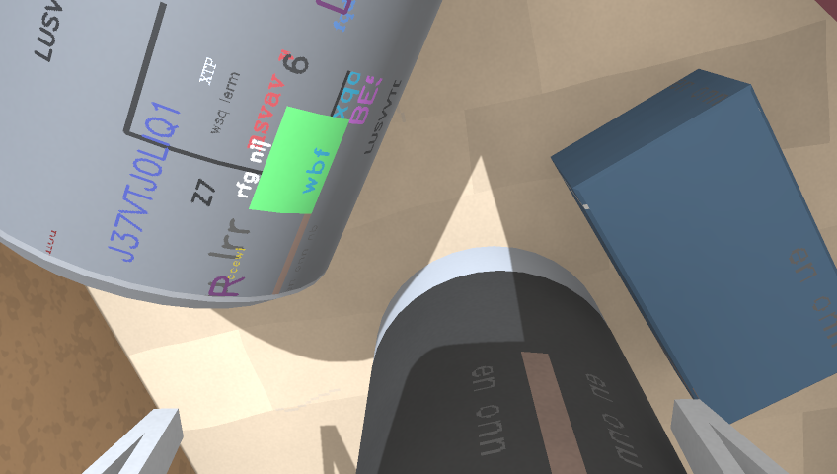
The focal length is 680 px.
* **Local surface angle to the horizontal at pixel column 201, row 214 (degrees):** 26°
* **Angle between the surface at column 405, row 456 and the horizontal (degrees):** 90°
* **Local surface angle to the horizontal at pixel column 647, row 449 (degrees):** 90°
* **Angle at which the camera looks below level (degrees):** 70°
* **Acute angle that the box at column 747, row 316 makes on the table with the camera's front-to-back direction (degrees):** 35°
